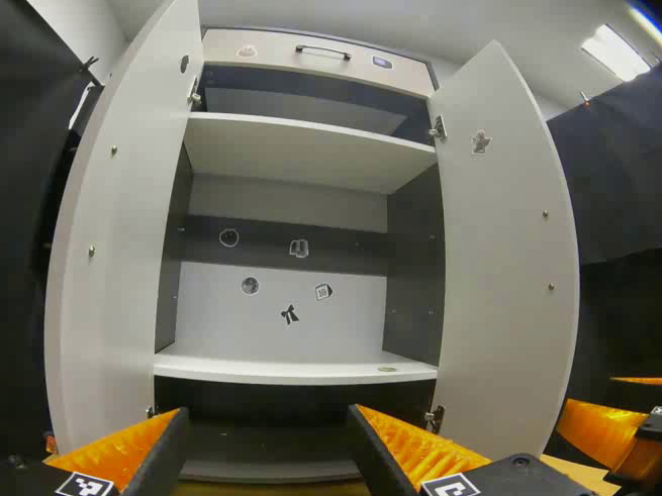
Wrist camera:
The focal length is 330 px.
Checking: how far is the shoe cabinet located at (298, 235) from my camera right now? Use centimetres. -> 74.0 centimetres
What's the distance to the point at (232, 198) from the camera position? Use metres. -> 0.729 metres
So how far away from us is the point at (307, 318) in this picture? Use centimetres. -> 71.9 centimetres
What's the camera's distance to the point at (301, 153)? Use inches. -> 25.9 inches
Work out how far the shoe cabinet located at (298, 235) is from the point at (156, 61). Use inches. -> 20.6 inches
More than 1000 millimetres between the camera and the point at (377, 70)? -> no
